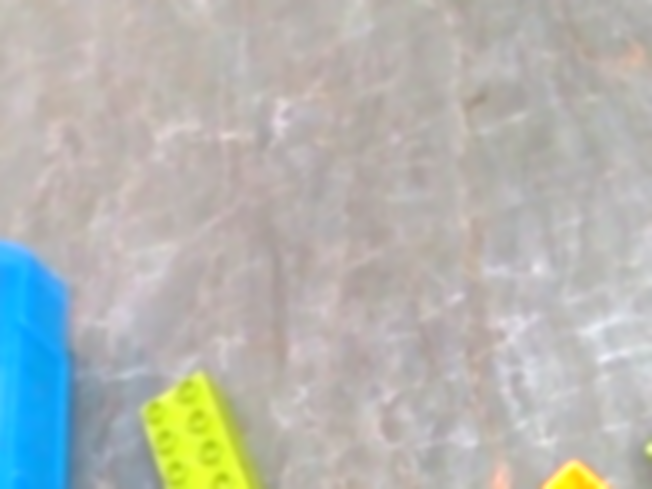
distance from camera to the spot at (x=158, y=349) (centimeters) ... 43.6
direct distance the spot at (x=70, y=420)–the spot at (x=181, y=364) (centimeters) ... 6.0
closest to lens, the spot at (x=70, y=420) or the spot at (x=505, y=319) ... spot at (x=505, y=319)
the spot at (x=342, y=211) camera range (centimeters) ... 43.8
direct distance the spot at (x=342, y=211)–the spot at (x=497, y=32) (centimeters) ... 10.9
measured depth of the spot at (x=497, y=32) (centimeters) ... 46.1
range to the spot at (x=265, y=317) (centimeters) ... 42.0
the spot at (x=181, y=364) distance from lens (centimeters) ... 42.5
